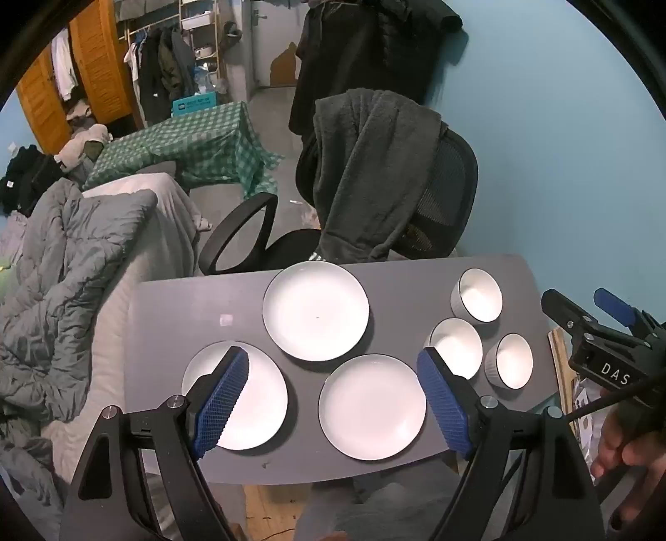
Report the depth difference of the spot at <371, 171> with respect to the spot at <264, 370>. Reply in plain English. by 177 mm
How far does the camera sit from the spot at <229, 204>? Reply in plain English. The depth is 1363 mm.
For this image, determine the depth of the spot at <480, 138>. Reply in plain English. Approximately 617 mm.
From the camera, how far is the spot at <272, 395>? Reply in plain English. About 354 mm.
